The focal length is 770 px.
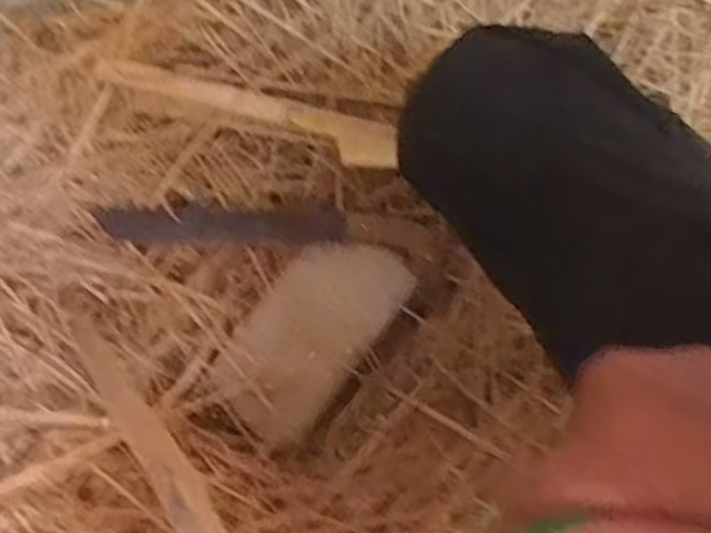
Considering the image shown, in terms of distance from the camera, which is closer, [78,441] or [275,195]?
[78,441]

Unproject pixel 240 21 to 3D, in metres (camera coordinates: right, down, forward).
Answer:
(-0.110, -0.233, 0.734)

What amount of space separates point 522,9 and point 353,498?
1.701 feet

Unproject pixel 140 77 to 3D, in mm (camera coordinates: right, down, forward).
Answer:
(-202, -178, 725)

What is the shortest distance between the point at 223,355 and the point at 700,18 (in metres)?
0.58

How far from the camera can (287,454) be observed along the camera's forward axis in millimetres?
719

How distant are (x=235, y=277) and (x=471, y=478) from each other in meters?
0.29

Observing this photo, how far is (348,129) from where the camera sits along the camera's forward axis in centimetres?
70.6

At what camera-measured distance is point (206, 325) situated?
0.72 m

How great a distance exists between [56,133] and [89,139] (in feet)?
0.10

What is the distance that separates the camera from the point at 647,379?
9.79 inches

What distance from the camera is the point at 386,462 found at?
2.328 feet

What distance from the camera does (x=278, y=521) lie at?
2.186 ft

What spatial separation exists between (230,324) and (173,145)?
0.18 m

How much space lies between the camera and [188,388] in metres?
0.72

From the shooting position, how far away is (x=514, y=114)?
478 mm

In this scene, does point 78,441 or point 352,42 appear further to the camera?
point 352,42

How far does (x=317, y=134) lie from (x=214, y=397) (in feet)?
0.85

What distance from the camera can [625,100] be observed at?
0.50 meters

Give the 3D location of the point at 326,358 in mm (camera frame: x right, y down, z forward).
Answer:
(-26, 83, 702)
